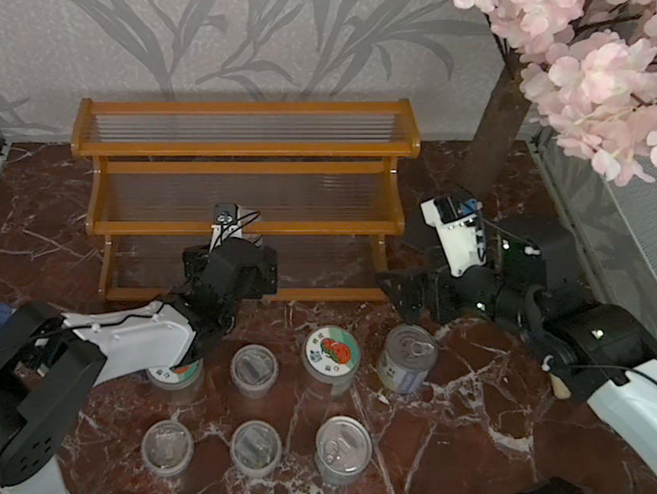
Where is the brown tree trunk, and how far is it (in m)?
(485, 162), 0.915 m
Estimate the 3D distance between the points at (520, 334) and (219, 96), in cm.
78.9
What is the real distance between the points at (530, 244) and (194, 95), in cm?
78.7
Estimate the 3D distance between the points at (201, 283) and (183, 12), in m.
0.546
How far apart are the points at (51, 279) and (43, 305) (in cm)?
52.8
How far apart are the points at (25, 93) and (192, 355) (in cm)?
74.1
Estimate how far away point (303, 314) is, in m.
0.978
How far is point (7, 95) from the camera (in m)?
1.179
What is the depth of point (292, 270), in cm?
102.3
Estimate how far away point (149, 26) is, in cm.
106.8
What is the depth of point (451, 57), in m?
1.131
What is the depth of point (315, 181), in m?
1.171
